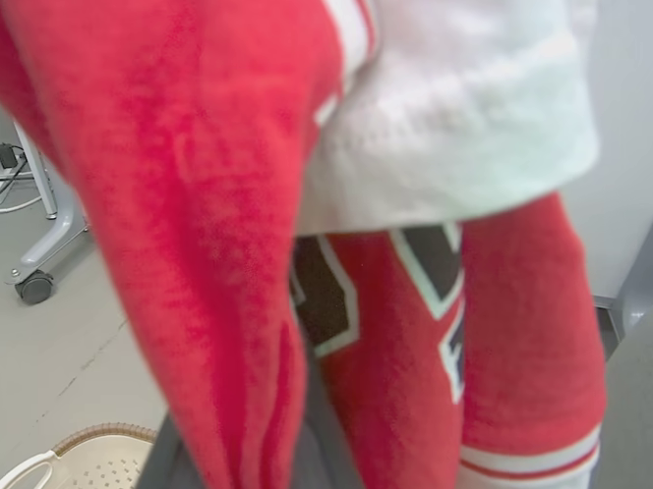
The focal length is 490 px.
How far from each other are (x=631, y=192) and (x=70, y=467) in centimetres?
71.8

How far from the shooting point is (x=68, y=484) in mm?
426

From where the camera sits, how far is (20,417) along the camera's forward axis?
1.983 feet

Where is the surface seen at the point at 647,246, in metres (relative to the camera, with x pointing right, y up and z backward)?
(0.413, -0.005, -0.677)

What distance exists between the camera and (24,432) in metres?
0.587

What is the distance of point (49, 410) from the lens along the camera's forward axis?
2.027 ft

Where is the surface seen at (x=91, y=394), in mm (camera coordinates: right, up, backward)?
(-341, -218, -644)

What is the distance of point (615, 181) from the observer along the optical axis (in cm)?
64.1

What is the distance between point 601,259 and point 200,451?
752 millimetres

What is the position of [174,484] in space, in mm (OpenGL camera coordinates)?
(-19, -30, -56)

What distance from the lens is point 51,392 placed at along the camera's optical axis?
643 millimetres

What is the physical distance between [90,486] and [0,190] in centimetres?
95.3

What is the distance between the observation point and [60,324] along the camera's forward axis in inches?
29.93

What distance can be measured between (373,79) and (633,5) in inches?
23.66

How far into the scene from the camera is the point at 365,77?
0.216 feet

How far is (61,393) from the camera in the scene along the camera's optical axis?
0.644 m
